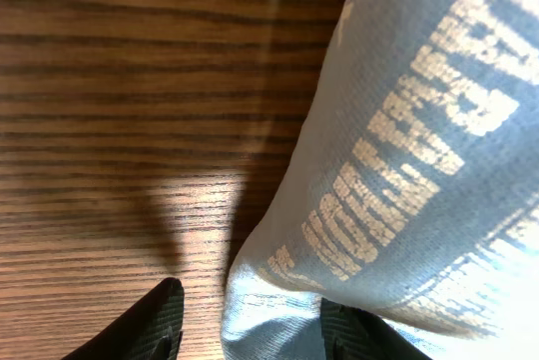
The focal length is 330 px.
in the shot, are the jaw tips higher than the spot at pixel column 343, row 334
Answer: Yep.
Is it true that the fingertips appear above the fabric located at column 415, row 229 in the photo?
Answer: Nope.
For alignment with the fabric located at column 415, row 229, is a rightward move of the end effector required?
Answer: Yep.
